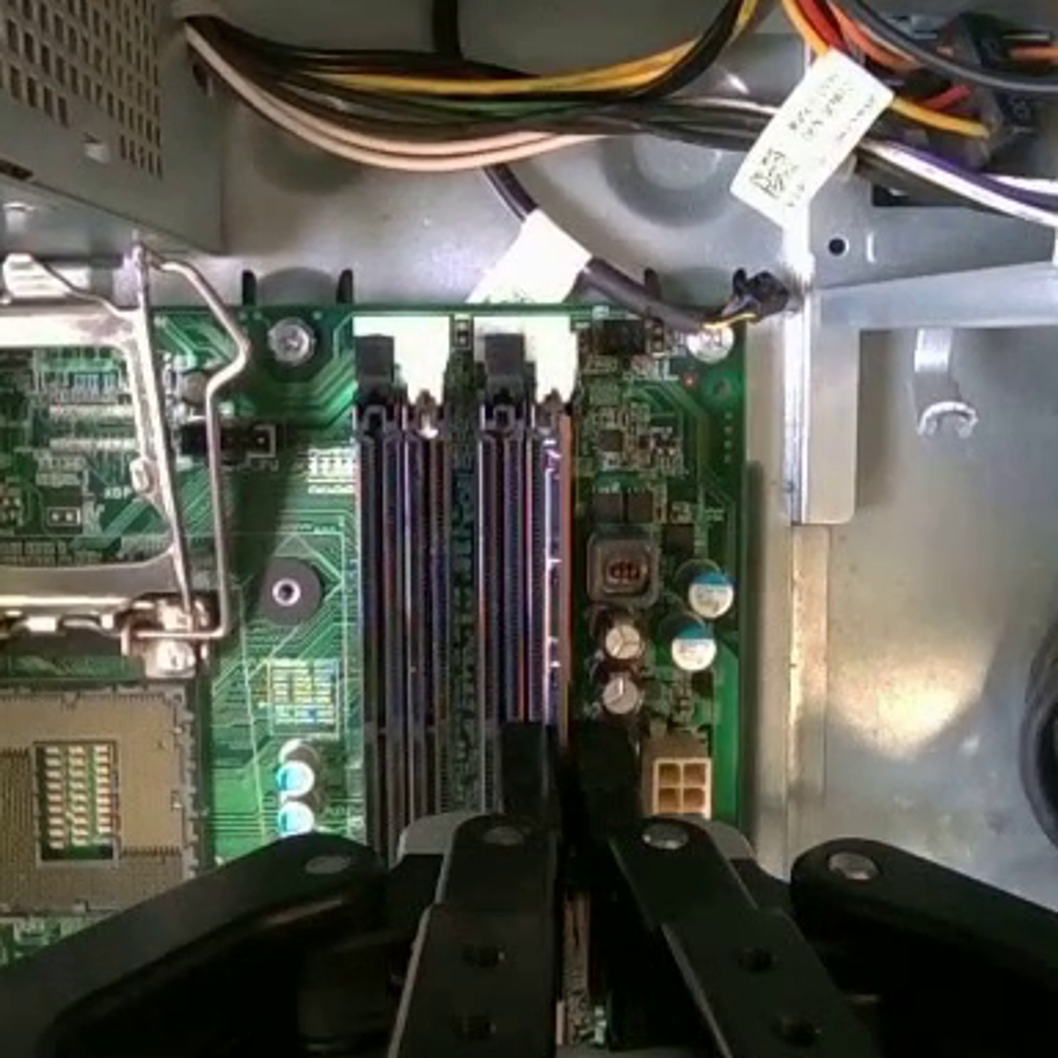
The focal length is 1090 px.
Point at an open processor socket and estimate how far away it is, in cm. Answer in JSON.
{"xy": [61, 789], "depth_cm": 19.2}
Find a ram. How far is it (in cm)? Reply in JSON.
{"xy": [549, 585], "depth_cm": 17.8}
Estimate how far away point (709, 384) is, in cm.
19.1
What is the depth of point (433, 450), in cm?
18.4
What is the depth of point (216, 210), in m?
0.190
